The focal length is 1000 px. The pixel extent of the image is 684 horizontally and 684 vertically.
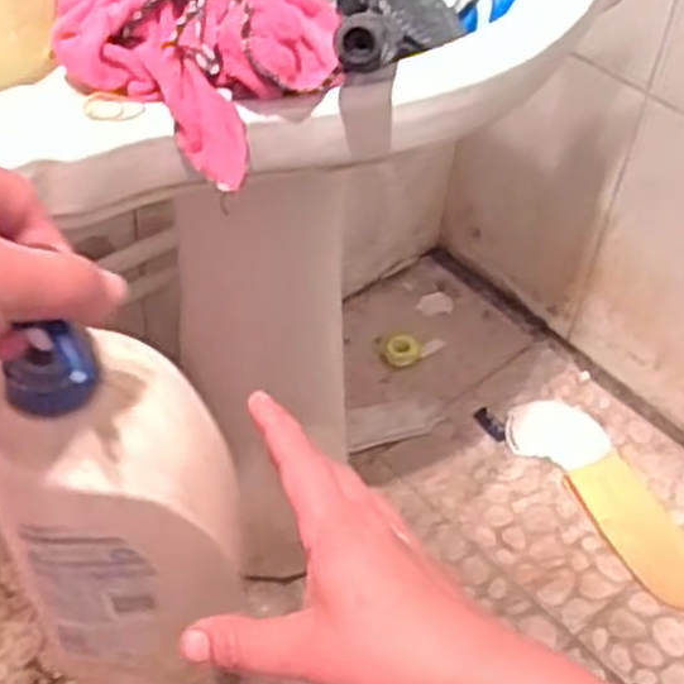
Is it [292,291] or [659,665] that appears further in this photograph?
[659,665]

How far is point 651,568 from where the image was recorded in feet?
3.742

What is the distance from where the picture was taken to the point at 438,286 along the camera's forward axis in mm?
1462

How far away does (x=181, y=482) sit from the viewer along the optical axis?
402mm

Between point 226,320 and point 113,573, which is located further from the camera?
point 226,320

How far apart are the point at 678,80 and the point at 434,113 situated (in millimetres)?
626

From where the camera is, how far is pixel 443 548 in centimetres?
116.0

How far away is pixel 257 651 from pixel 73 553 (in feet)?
0.287

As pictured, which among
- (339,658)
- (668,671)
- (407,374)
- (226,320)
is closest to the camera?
(339,658)

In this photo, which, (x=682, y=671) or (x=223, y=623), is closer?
(x=223, y=623)

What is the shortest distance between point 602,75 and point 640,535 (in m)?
0.521

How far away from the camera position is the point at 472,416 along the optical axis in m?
1.293

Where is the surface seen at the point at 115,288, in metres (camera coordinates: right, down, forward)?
(-0.076, -0.018, 0.333)

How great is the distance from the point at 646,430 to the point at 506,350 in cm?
21.0

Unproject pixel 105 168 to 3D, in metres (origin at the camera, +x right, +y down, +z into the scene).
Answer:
(-0.115, -0.084, 0.479)

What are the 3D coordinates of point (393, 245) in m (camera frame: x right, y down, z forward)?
(0.075, -0.139, 1.444)

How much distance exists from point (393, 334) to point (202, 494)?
0.950 m

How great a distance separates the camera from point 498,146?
4.333 feet

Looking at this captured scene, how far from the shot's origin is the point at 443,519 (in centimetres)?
118.4

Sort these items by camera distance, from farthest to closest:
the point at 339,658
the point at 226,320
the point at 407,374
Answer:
the point at 407,374 → the point at 226,320 → the point at 339,658

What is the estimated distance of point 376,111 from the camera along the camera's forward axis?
1.710 feet

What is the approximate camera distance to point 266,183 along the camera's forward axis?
2.591ft

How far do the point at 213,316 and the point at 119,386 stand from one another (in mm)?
501
